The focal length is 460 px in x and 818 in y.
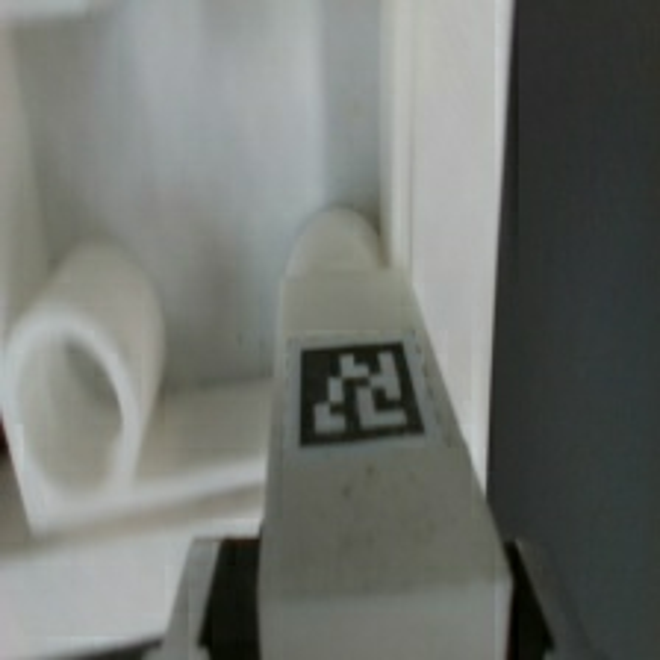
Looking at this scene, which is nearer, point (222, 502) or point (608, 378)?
point (222, 502)

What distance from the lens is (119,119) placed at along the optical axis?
0.414 ft

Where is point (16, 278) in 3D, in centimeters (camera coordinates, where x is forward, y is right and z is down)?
(12.0, -8.2, -0.7)

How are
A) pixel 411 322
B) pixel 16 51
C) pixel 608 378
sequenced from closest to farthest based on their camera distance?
pixel 411 322 → pixel 16 51 → pixel 608 378

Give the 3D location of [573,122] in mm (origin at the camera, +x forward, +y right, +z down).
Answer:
(135, 69, -33)

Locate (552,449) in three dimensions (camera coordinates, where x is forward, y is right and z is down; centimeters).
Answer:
(16.2, 7.6, 2.4)

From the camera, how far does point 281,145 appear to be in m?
0.130

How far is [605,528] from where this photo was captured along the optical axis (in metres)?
0.172

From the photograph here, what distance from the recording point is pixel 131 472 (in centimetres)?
12.3

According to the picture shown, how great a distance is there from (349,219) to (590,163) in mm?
73

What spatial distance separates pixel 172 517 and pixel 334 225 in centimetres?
6.3

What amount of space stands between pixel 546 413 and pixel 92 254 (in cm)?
14.4

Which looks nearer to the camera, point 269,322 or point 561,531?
point 269,322

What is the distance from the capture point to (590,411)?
0.159 metres

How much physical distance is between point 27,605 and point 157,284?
6.2 centimetres

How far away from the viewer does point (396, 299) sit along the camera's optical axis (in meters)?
0.098

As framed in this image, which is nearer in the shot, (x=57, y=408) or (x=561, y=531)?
(x=57, y=408)

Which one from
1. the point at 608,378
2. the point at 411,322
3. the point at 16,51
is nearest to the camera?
the point at 411,322

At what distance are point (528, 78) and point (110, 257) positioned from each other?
0.120 metres

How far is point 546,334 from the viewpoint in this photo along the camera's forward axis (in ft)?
0.496

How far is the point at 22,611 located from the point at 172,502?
48 mm

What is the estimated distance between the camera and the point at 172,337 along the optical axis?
142 mm

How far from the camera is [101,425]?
133mm
